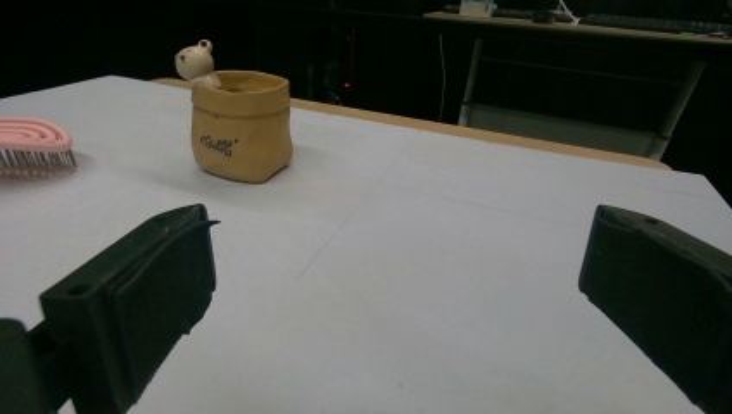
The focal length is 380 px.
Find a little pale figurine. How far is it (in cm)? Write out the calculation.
Location: (194, 61)
Edge pixels: (178, 70), (212, 63)
Apparent size = √((212 − 178)² + (70 − 63)²) = 35 px
Actual size ≈ 2.5 cm
Distance from the camera = focal length × actual size / apparent size = 380 × 2.5 / 35 = 27.1 cm
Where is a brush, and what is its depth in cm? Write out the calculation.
Location: (37, 156)
Edge pixels: (37, 119), (37, 176)
Apparent size = 176 − 119 = 57 px
Actual size ≈ 4.9 cm
Distance from the camera = focal length × actual size / apparent size = 380 × 4.9 / 57 = 32.7 cm
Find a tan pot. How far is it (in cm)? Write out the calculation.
Location: (240, 130)
Edge pixels: (192, 126), (289, 126)
Apparent size = 289 − 192 = 97 px
Actual size ≈ 7.8 cm
Distance from the camera = focal length × actual size / apparent size = 380 × 7.8 / 97 = 30.6 cm
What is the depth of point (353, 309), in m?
0.202
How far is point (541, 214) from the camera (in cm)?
29.5
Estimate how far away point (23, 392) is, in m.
0.046
